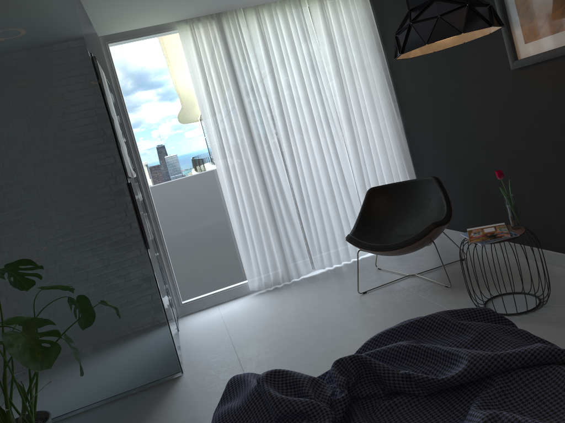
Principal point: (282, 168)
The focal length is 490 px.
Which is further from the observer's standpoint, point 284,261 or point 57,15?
point 284,261

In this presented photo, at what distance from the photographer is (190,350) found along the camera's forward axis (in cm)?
348

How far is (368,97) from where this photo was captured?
463 cm

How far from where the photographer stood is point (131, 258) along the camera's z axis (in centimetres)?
303

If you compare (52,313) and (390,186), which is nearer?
(52,313)

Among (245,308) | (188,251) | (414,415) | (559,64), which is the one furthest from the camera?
(188,251)

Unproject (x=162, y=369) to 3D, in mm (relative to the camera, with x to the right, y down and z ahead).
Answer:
(-757, 1272, 3076)

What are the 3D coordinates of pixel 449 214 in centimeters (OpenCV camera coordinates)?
(122, 34, 355)

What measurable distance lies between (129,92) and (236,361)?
243 cm

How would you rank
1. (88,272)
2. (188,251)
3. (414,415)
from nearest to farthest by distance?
(414,415), (88,272), (188,251)

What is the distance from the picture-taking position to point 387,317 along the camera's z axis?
10.3 ft

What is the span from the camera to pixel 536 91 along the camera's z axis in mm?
3009

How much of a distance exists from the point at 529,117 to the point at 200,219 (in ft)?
9.05

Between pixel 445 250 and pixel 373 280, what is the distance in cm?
74

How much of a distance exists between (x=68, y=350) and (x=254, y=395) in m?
2.06

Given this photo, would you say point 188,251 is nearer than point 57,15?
No

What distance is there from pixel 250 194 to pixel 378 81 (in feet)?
5.34

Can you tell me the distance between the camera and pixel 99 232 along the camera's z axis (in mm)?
2989

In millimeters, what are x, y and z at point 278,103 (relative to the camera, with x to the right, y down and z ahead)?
(-32, -584, 4383)

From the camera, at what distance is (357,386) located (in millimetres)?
1348

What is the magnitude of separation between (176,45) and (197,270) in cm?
201

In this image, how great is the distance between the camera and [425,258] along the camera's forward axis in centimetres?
411

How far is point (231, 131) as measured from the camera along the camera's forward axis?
4305 millimetres
